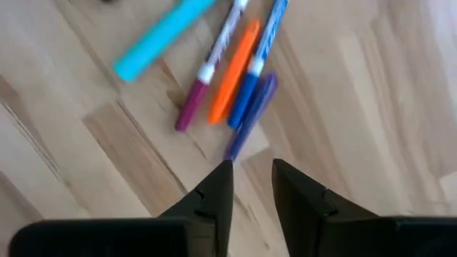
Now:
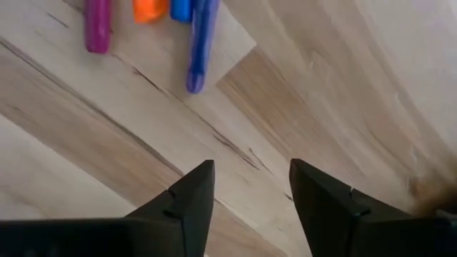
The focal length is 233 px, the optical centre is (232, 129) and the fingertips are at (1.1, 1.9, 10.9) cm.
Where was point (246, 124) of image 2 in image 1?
[251, 189]
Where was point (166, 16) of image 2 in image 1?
[223, 121]
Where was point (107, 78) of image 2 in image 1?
[176, 143]
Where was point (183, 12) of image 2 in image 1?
[235, 123]
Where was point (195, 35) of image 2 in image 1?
[237, 136]
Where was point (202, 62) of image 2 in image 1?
[236, 150]
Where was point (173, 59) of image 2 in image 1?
[219, 143]
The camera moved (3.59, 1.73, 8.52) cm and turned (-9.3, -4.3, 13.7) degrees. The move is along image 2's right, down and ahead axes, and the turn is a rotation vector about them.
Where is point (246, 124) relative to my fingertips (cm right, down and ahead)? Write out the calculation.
Same point in image 1: (251, 189)
Lens distortion: small
With the camera's turn undone = (251, 189) rotated by (9.3, 4.3, -13.7) degrees = (277, 143)
Parallax in x = 277 - 246 = 31 px
Pixels from centre = 277 - 232 = 45 px
Depth = (focal length * move right - pixels from centre * move ahead) / parallax = (233 * 3.59 - 45 * 8.52) / 31 = (836.47 - 383.4) / 31 = 453.07 / 31 = 14.6 cm
Right of the camera = (x - centre x) * depth / focal length = (246 - 232) * 14.6 / 233 = 0.9 cm
Down from the camera = (y - centre y) * depth / focal length = (124 - 129) * 14.6 / 233 = -0.3 cm
From the fingertips = (right, down, depth) - fingertips = (0.9, -0.3, 14.6) - (1.1, 1.9, 10.9) = (-0.2, -2.2, 3.7) cm
Between the fingers? no
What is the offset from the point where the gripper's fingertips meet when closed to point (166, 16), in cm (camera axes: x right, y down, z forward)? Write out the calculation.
Same point in image 1: (223, 121)
Lens distortion: small
With the camera's turn undone = (223, 121) rotated by (9.3, 4.3, -13.7) degrees = (234, 83)
Parallax in x = 234 - 166 = 68 px
Pixels from centre = 234 - 232 = 2 px
Depth = (focal length * move right - pixels from centre * move ahead) / parallax = (233 * 3.59 - 2 * 8.52) / 68 = (836.47 - 17.04) / 68 = 819.43 / 68 = 12.1 cm
Right of the camera = (x - centre x) * depth / focal length = (166 - 232) * 12.1 / 233 = -3.4 cm
Down from the camera = (y - centre y) * depth / focal length = (16 - 129) * 12.1 / 233 = -5.9 cm
From the fingertips = (right, down, depth) - fingertips = (-3.4, -5.9, 12.1) - (1.1, 1.9, 10.9) = (-4.5, -7.8, 1.2) cm
Between the fingers? no
